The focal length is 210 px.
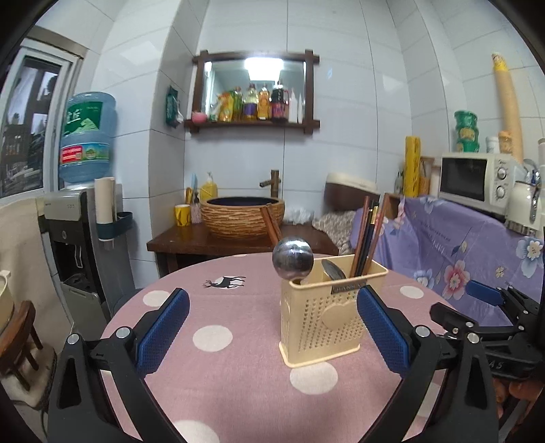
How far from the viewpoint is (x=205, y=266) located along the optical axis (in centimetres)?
60.1

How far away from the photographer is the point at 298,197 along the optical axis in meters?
1.208

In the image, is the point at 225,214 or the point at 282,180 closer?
the point at 225,214

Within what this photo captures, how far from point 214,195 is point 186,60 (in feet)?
2.882

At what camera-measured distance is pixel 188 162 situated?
113.0 centimetres

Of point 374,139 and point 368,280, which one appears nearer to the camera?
point 368,280

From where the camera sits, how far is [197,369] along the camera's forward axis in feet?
0.817

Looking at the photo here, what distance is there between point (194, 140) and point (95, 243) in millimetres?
799

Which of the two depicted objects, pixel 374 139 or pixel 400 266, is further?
pixel 374 139

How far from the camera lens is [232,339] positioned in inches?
12.73

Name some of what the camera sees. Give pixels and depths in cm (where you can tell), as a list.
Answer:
- small wooden stool (20,341)
- pink polka-dot round table (238,368): 26.2 cm
- round steel ladle (292,261): 23.0 cm
- microwave (477,181)
- woven basin (242,218): 78.7 cm
- steel spoon (334,271): 26.3 cm

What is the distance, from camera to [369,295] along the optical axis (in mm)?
99

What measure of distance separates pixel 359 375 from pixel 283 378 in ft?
0.384

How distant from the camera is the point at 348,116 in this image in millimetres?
1084

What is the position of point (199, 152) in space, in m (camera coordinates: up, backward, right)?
(0.446, -1.120, -0.435)

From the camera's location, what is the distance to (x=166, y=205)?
0.950 m

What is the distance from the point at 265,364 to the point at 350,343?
0.455 feet

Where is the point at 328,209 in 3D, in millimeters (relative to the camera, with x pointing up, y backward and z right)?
(113, -1169, 319)
